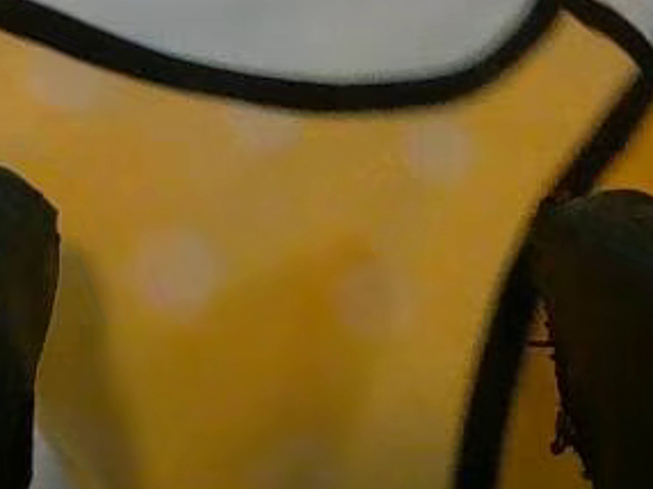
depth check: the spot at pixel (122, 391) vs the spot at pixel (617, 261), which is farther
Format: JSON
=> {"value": "spot at pixel (122, 391)"}
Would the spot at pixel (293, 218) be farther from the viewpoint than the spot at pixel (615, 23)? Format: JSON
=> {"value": false}
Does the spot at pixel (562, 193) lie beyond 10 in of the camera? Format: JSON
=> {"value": false}
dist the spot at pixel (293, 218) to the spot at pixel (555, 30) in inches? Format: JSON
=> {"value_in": 2.1}
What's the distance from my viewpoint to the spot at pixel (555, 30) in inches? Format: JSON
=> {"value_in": 5.7}
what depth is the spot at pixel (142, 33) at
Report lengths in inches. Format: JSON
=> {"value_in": 5.1}
